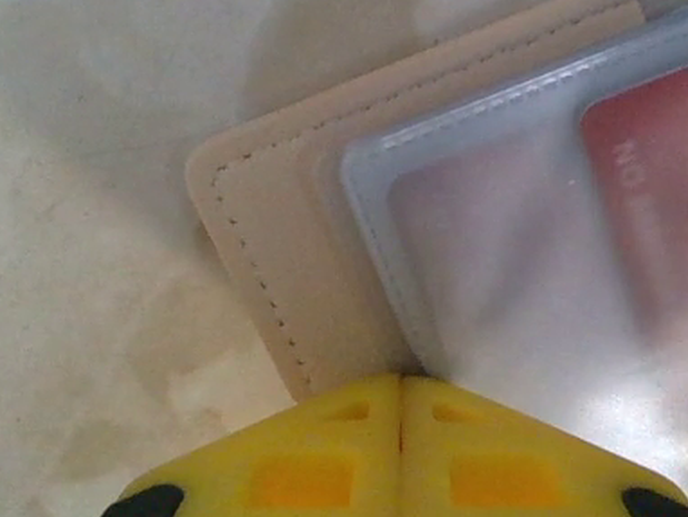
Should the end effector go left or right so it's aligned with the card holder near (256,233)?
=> left
